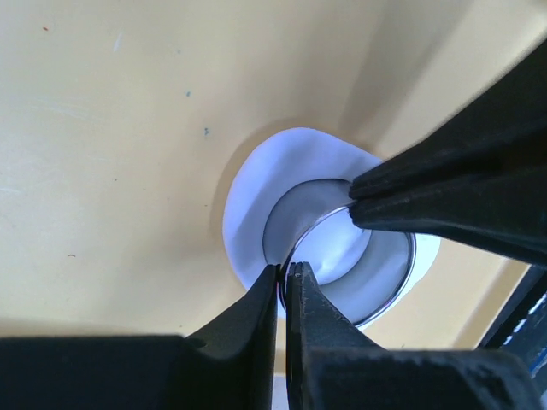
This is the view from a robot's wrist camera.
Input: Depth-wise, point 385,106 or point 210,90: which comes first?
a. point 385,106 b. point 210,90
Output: b
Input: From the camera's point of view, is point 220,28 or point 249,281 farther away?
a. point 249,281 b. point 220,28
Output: a
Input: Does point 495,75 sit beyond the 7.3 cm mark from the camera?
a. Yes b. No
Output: a
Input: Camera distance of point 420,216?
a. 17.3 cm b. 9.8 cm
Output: b
